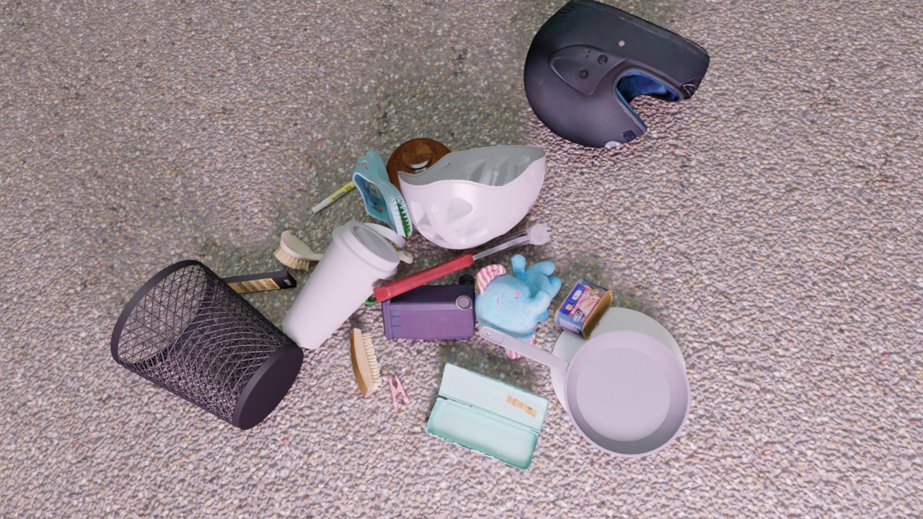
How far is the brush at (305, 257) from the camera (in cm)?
124.2
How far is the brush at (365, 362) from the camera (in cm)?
117.1
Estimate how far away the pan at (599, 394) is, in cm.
108.0
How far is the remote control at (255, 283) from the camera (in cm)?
125.1
